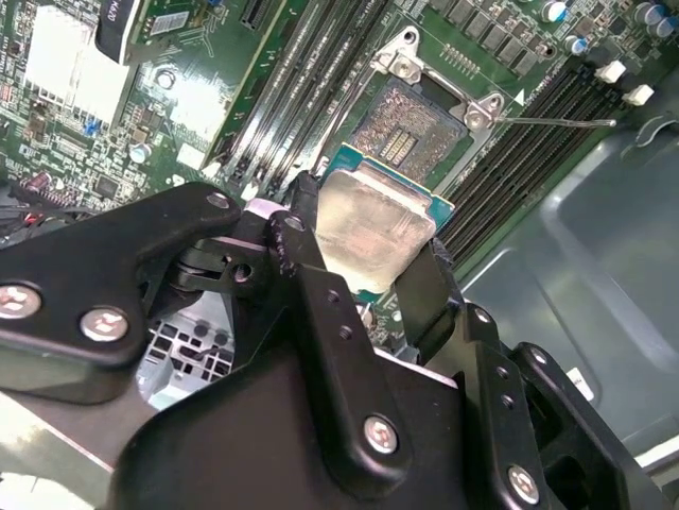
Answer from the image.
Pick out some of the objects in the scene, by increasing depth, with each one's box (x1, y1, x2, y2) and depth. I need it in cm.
- white plastic connector: [595, 60, 627, 84], 19.1 cm
- white plastic connector: [623, 84, 655, 106], 19.7 cm
- green circuit board: [328, 1, 679, 193], 20.6 cm
- green motherboard: [0, 0, 679, 275], 21.6 cm
- green circuit board: [0, 0, 268, 209], 22.1 cm
- metal CPU socket: [350, 79, 467, 184], 22.3 cm
- black RAM slot: [440, 60, 622, 266], 23.9 cm
- gray plastic grid part: [136, 313, 233, 410], 30.8 cm

